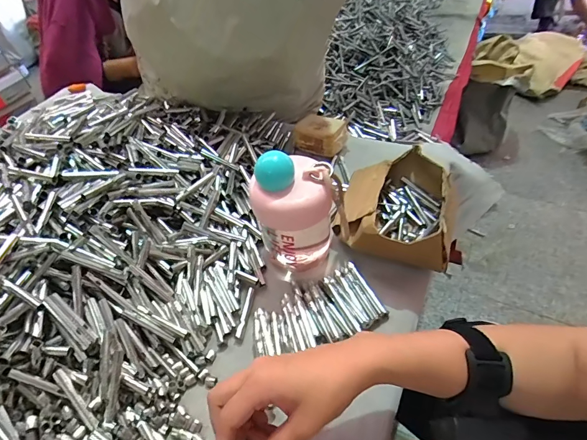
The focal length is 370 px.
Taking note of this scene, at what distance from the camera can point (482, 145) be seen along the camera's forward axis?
165.5 cm

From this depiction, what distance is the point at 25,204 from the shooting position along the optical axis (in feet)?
1.381

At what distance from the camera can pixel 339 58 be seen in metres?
1.030

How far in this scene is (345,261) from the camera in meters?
0.479

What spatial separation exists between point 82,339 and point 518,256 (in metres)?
1.321

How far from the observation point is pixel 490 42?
67.69 inches

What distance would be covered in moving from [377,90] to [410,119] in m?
0.127

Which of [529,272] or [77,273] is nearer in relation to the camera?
[77,273]

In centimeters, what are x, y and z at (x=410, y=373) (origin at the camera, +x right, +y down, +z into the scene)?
(9.1, 12.0, 29.3)

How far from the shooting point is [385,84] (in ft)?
3.530

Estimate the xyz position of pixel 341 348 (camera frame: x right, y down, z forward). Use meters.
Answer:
(0.037, 0.102, 0.295)

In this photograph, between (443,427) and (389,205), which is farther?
(389,205)

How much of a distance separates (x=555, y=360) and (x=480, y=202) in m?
0.385

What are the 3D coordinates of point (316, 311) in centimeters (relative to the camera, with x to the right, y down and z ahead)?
(2.6, 10.4, 42.5)

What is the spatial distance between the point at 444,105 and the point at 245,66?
2.595 feet

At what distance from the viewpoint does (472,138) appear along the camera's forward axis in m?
1.636

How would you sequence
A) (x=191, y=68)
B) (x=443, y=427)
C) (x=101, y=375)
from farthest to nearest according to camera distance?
(x=191, y=68) > (x=101, y=375) > (x=443, y=427)

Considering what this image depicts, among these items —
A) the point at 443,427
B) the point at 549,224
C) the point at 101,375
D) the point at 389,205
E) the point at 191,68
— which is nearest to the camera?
the point at 443,427

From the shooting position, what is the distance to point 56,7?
1.029 m

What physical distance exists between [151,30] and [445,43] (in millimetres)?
1259

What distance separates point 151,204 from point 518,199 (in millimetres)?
1463

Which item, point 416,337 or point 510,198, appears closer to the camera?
point 416,337

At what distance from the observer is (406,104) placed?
1097 mm
